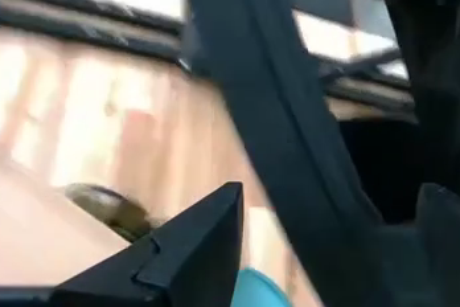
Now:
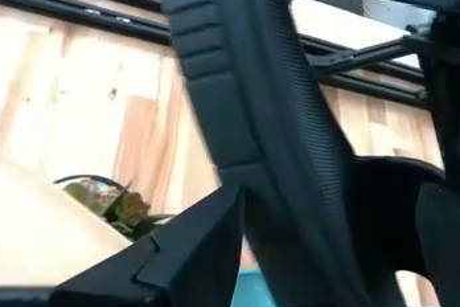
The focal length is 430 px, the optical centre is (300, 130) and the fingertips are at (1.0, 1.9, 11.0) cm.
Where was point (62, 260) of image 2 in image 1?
[66, 262]
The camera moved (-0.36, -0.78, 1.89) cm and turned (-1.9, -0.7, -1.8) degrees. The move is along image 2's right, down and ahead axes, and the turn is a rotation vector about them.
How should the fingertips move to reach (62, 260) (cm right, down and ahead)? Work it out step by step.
Same point in image 1: (66, 262)
Lens distortion: small
Without the rotation = (66, 262) rotated by (1.9, 0.7, 1.8) degrees = (71, 239)
Shift in y = 239 - 260 = -21 px
Pixels from centre = 239 - 130 = 109 px
Depth = (focal length × move down - pixels from centre × move ahead) / shift = (430 × (-0.78) - 109 × 1.89) / (-21) = (-335.4 - 206.01) / (-21) = -541.41 / (-21) = 25.8 cm
Right of the camera = (x - centre x) × depth / focal length = (62 - 300) × 25.8 / 430 = -14.3 cm
Down from the camera = (y - centre y) × depth / focal length = (260 - 130) × 25.8 / 430 = 7.8 cm
Offset = (right, down, depth) - fingertips = (-14.3, 7.8, 25.8) - (1.0, 1.9, 11.0) = (-15.3, 5.9, 14.8) cm
Between the fingers? no
